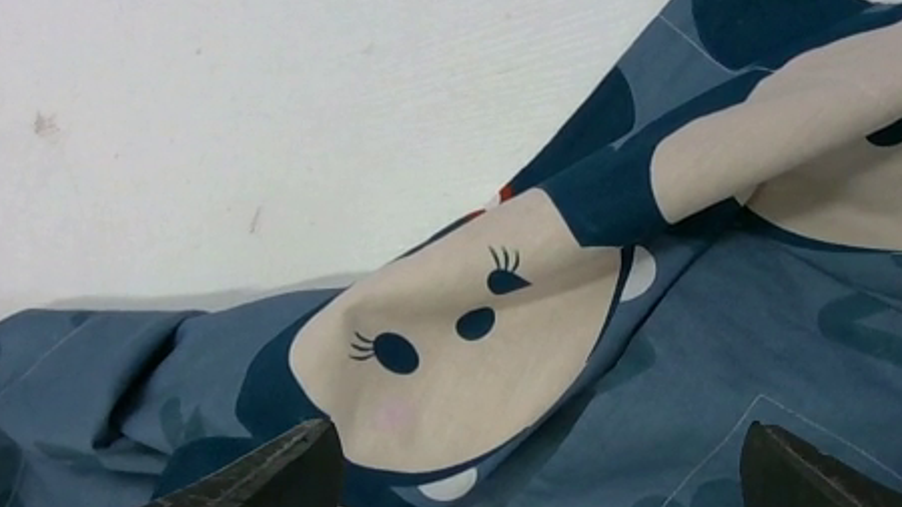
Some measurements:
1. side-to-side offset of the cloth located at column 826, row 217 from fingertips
103 millimeters to the right
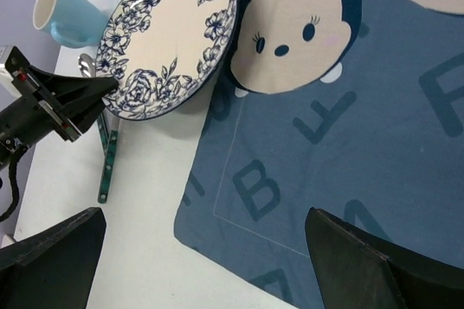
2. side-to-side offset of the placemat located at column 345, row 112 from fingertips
125 millimeters to the right
